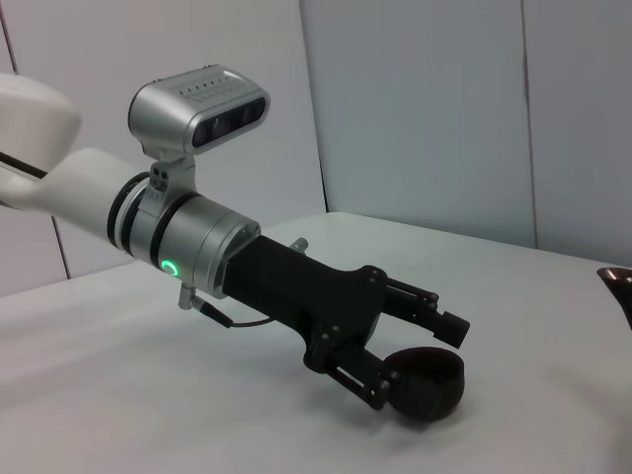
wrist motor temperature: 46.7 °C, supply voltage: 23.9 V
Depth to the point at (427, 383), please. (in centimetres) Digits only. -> 33.7
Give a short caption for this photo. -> Robot gripper beside a dark cup
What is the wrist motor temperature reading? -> 46.7 °C
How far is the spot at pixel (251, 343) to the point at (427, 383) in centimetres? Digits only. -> 20.2
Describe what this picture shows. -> A white and silver robot arm with a mounted camera and a black gripper reaches toward a small dark bowl or cup on a white table.
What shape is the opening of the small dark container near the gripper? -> Its opening is round.
